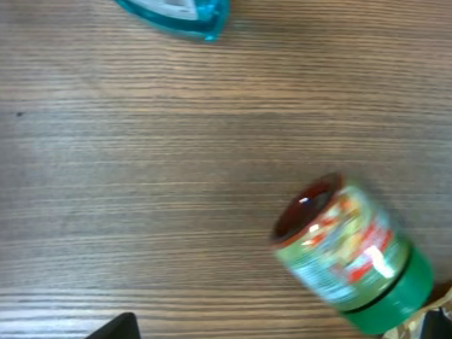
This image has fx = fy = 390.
Question: check: width of the bottle near column 342, row 246 < 2.5 cm?
Answer: No

Question: How far does the bottle near column 342, row 246 lie from the point of view of this shot?
Answer: 21.6 cm

Question: Along whichever side is longest, how long is the bottle near column 342, row 246?
Answer: 10.3 cm

